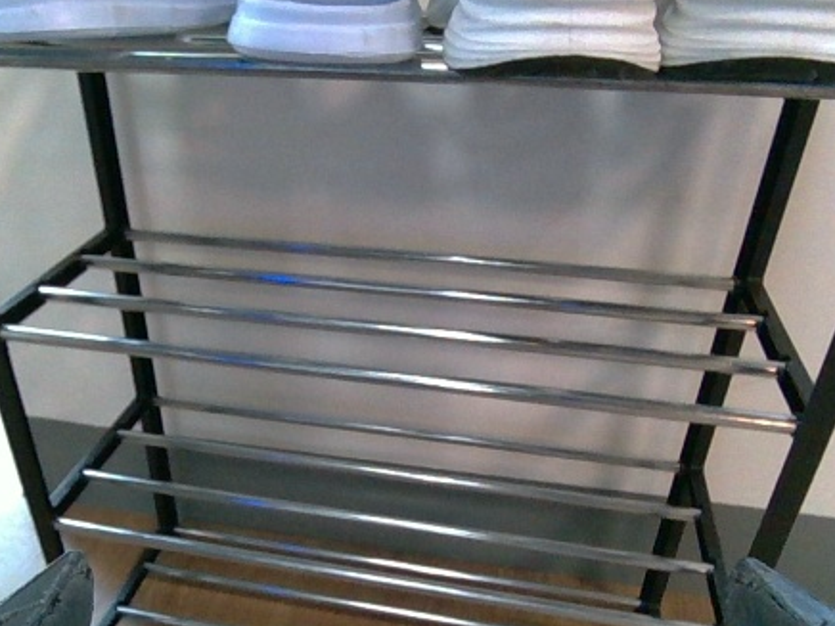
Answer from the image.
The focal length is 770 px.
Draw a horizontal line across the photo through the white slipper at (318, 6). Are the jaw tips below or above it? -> below
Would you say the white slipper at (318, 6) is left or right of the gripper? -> left
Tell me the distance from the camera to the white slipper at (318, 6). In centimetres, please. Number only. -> 34.6
